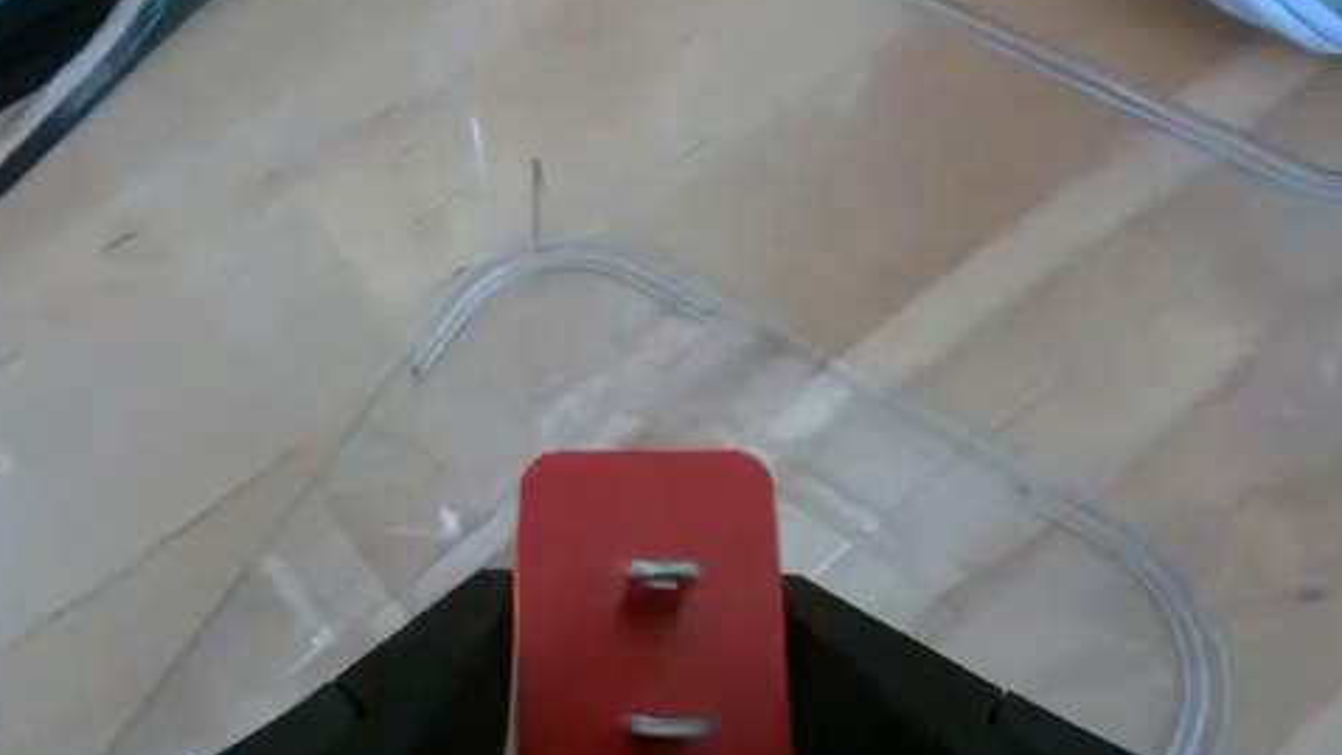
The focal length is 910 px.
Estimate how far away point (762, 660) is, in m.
0.089
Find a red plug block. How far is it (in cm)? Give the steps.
Position in the image: (658, 675)
Endpoints: (511, 689), (786, 678)
Size in pixels = sqrt((786 - 511)^2 + (689 - 678)^2) = 275 px
Real size: about 2.7 cm
Distance = focal length * real size / size in pixels = 910 * 2.7 / 275 = 8.9 cm
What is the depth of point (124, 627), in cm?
15.0
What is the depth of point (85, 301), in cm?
17.0
